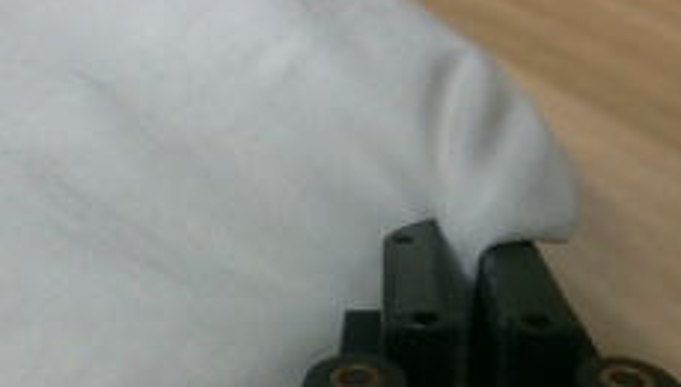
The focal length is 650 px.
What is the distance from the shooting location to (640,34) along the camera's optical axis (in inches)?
5.79

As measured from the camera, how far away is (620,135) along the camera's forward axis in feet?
0.448

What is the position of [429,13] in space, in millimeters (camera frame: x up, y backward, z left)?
(42, -154, -21)

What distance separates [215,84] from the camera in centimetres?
13.9

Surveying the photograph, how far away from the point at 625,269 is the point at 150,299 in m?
0.090

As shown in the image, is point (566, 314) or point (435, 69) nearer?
point (566, 314)

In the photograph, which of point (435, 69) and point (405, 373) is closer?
point (405, 373)

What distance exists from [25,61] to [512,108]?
0.113m

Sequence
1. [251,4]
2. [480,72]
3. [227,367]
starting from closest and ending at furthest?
[227,367] < [480,72] < [251,4]

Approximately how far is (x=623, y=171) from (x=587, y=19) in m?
0.041

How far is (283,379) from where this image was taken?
103 mm

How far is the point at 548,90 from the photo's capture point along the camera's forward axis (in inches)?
5.71

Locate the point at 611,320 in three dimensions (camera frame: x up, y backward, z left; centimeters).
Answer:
(-2.4, -11.9, -5.2)

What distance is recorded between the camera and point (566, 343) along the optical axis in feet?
0.233

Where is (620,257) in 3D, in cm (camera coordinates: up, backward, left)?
(-1.3, -12.4, -5.6)

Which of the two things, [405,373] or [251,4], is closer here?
[405,373]

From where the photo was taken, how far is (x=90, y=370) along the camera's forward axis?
0.360 ft

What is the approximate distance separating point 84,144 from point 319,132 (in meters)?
0.053

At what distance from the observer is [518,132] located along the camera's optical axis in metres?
0.114

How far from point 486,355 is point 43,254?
89mm

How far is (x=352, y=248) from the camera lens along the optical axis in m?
0.111

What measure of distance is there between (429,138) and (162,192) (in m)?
0.053

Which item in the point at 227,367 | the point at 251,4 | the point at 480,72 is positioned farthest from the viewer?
the point at 251,4
